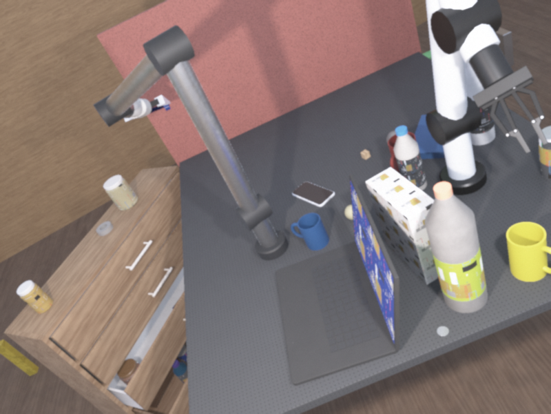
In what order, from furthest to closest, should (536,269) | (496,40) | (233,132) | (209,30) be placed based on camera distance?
(233,132)
(209,30)
(536,269)
(496,40)

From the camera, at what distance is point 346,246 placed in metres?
1.229

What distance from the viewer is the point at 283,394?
0.987m

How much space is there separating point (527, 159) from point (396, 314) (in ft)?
2.146

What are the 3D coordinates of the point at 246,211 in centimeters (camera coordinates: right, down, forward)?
(-7.6, 1.2, 122.6)

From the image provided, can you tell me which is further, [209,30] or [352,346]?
[209,30]

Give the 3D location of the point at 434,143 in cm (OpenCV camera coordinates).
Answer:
(47.9, -19.0, 139.5)

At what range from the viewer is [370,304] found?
3.479 ft

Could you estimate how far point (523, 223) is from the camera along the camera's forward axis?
3.122 feet

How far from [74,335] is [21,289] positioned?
22.8 centimetres

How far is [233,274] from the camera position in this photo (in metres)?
1.335

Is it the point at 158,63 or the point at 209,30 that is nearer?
the point at 158,63

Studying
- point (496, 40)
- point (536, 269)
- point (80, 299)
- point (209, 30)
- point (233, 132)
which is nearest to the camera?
point (496, 40)

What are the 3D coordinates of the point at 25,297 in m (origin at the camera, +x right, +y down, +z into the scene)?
(-0.815, 0.293, 1.505)

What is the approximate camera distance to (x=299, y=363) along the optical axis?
3.326ft

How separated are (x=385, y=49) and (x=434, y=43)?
3.237ft

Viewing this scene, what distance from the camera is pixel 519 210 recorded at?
1.116 m

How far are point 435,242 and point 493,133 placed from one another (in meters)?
0.636

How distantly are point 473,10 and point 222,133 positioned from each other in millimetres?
575

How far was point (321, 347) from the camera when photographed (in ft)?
3.359

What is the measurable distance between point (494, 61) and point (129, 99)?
2.732 feet

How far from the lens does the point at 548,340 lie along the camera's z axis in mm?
1680
